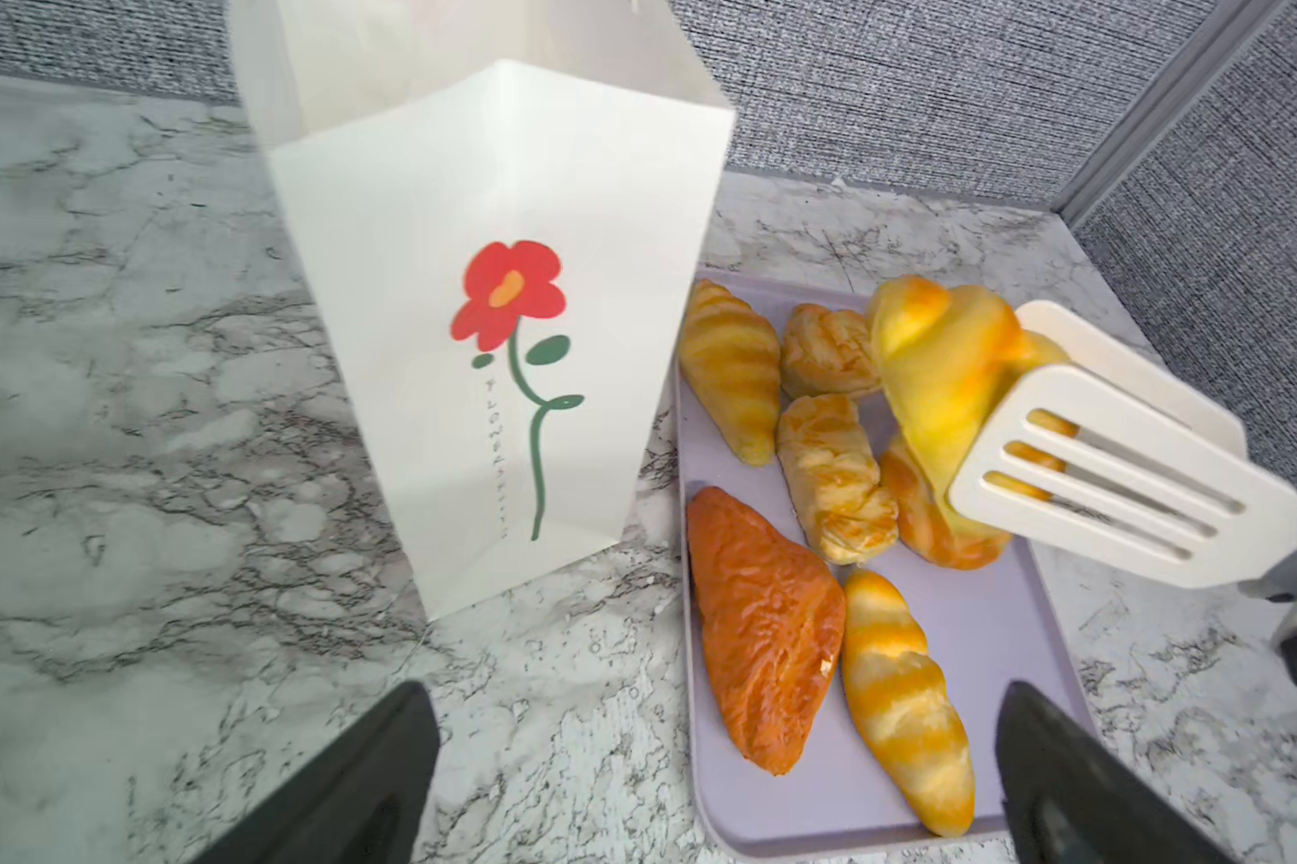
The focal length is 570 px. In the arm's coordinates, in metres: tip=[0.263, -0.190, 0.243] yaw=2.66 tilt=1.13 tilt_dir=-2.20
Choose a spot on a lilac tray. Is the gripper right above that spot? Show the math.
Lilac tray: at (825, 810)
Spot straight below the gripper: (558, 807)
Offset right in the picture ≈ 0.140 m
Offset up in the picture ≈ -0.001 m
Picture right, in the arm's axes = (cos(yaw), sin(yaw)) = (cos(2.66), sin(2.66)) = (-0.886, 0.463)
Picture up, in the arm's axes = (-sin(yaw), cos(yaw)) = (-0.463, -0.886)
Move = offset right × picture right + offset up × picture up = 0.140 × (-0.886, 0.463) + (-0.001) × (-0.463, -0.886) = (-0.124, 0.066) m
Goal = tip + move = (0.263, -0.190) + (-0.124, 0.066) = (0.139, -0.124) m
Distance to move = √((-0.124)² + 0.066²) = 0.140 m
Lined up (within 0.02 m)? 0.140 ≥ 0.02, so no
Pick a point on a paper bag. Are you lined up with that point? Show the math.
Paper bag: at (488, 108)
Spot straight below the gripper: (558, 807)
Offset right in the picture ≈ -0.057 m
Offset up in the picture ≈ 0.107 m
Picture right, in the arm's axes = (cos(yaw), sin(yaw)) = (cos(2.66), sin(2.66)) = (-0.886, 0.463)
Picture up, in the arm's axes = (-sin(yaw), cos(yaw)) = (-0.463, -0.886)
Move = offset right × picture right + offset up × picture up = -0.057 × (-0.886, 0.463) + 0.107 × (-0.463, -0.886) = (0.001, -0.121) m
Goal = tip + move = (0.263, -0.190) + (0.001, -0.121) = (0.264, -0.311) m
Distance to move = √(0.001² + (-0.121)²) = 0.121 m
Lined up (within 0.02 m)? 0.121 ≥ 0.02, so no
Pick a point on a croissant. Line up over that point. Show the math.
Croissant: at (727, 340)
Spot straight below the gripper: (558, 807)
Offset right in the picture ≈ 0.076 m
Offset up in the picture ≈ 0.253 m
Picture right, in the arm's axes = (cos(yaw), sin(yaw)) = (cos(2.66), sin(2.66)) = (-0.886, 0.463)
Picture up, in the arm's axes = (-sin(yaw), cos(yaw)) = (-0.463, -0.886)
Move = offset right × picture right + offset up × picture up = 0.076 × (-0.886, 0.463) + 0.253 × (-0.463, -0.886) = (-0.184, -0.189) m
Goal = tip + move = (0.263, -0.190) + (-0.184, -0.189) = (0.079, -0.379) m
Distance to move = √((-0.184)² + (-0.189)²) = 0.264 m
Lined up before the move (within 0.02 m)? 0.264 ≥ 0.02, so no
